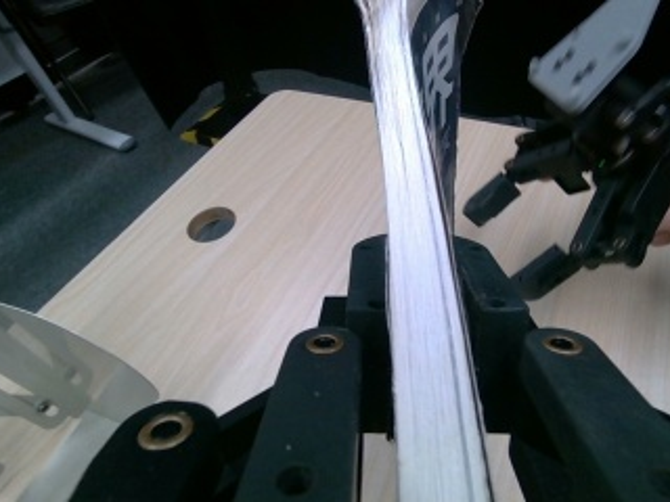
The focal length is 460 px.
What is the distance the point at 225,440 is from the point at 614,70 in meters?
0.25

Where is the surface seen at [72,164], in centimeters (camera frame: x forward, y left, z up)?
(179.4, 98.1, 32.7)

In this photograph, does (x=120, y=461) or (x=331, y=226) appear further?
(x=331, y=226)

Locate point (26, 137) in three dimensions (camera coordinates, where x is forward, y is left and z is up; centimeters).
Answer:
(199.3, 127.2, 47.3)

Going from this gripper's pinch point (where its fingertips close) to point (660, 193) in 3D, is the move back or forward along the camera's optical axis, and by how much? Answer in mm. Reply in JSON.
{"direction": "forward", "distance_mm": 122}

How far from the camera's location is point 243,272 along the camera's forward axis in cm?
42.0

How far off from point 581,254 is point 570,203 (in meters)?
0.19

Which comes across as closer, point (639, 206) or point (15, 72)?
point (639, 206)

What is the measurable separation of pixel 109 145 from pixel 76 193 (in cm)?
23.7

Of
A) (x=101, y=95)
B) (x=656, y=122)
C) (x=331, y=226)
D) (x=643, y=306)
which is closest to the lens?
(x=656, y=122)

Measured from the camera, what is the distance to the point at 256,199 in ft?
1.59

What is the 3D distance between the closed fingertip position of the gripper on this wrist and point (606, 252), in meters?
0.18

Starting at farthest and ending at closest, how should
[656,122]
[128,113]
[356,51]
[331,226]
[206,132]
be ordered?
[128,113] → [206,132] → [356,51] → [331,226] → [656,122]

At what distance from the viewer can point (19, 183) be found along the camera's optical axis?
1.78 m

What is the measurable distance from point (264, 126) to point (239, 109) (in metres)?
1.19

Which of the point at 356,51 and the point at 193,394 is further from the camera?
the point at 356,51

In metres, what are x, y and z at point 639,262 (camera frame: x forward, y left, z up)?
(0.242, -0.173, -0.007)

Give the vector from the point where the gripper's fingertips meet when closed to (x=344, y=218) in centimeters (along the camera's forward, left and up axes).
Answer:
(33.4, 1.0, 3.9)

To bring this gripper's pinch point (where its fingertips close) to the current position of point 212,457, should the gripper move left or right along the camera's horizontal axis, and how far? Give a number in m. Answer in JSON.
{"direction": "left", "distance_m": 0.036}

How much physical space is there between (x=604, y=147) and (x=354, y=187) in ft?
0.86

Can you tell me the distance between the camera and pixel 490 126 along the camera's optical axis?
1.662 ft

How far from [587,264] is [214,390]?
0.27 m

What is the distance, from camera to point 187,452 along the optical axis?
0.06m

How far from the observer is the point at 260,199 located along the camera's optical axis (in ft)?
1.59

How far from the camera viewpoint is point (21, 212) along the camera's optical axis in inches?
64.94

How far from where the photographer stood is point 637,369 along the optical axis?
11.81 inches

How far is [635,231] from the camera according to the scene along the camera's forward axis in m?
0.24
